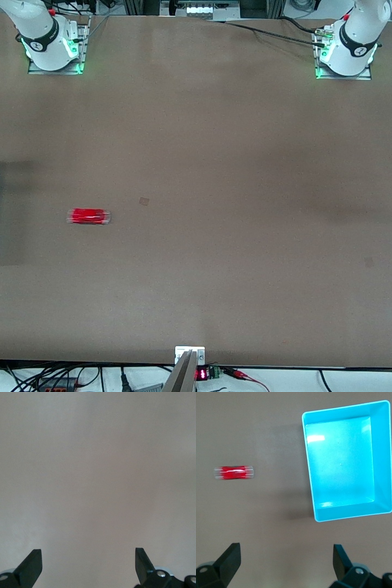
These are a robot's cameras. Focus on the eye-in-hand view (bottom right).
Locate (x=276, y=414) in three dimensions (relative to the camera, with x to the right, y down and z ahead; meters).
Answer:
(-0.059, -0.252, 0.527)

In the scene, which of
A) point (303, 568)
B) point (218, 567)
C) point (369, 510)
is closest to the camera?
point (218, 567)

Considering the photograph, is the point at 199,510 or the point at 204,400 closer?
the point at 204,400

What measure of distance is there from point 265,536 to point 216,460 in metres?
0.33

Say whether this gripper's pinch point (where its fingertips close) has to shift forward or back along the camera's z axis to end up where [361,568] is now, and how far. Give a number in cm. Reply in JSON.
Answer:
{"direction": "back", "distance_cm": 6.0}

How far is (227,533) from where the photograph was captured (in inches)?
23.72

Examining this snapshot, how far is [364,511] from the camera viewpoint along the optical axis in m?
0.51

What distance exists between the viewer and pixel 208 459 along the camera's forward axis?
1.835 ft

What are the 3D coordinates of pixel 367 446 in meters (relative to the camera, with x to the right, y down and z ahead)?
(0.252, -0.150, 0.531)

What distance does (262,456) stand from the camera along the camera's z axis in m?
0.55

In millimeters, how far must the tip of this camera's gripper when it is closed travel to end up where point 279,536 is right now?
450

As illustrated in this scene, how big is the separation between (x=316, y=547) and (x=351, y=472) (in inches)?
12.09

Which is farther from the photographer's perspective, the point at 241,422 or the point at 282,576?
the point at 282,576

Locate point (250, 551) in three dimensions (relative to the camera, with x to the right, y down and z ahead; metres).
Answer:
(-0.169, 0.236, 0.611)

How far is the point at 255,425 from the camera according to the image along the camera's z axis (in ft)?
1.75

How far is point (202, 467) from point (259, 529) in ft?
0.99

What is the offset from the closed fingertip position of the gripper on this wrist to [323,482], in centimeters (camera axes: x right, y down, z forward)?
(11.0, -8.6, 39.4)

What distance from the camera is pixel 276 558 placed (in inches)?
24.09

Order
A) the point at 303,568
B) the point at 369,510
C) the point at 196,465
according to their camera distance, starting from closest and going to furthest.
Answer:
the point at 369,510 < the point at 196,465 < the point at 303,568

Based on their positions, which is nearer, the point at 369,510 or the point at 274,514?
the point at 369,510

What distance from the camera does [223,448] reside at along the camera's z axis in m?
0.55

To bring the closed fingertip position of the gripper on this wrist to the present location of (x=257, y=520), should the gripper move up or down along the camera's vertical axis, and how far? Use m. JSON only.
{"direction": "down", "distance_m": 0.052}

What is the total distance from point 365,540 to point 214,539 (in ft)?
1.89

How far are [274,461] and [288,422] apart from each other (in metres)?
0.14

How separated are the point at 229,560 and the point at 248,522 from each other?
19.06 inches

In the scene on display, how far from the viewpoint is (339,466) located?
21.51 inches

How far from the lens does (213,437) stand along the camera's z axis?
546 millimetres
